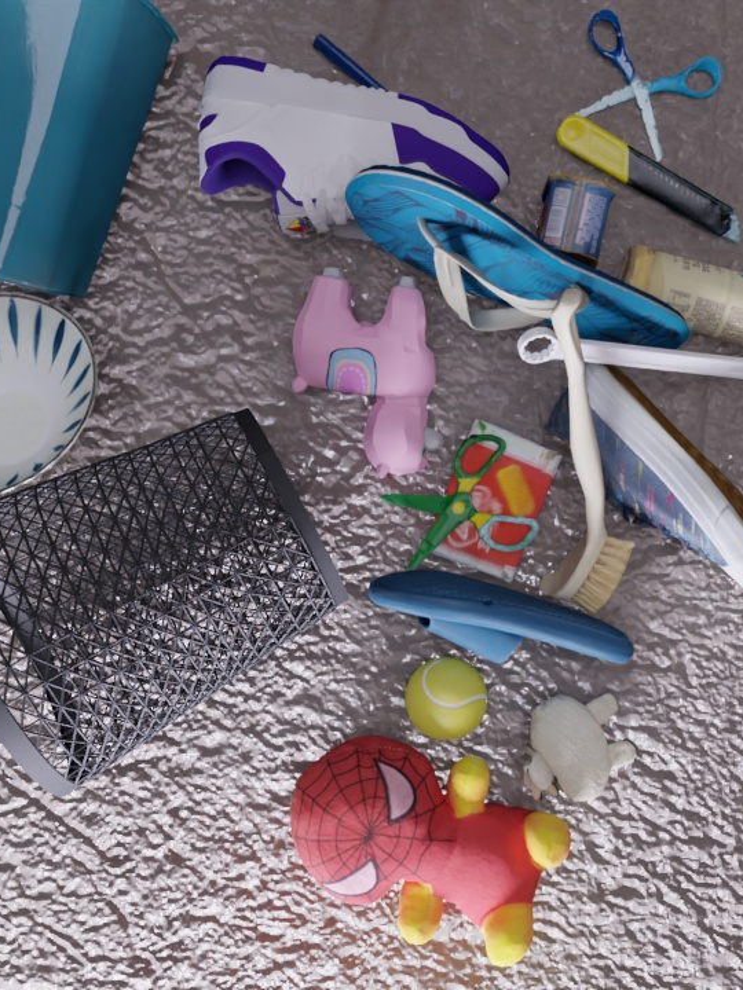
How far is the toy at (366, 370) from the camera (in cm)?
99.3
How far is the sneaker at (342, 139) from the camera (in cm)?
96.0
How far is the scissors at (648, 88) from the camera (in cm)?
102.7
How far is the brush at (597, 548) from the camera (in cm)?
95.0
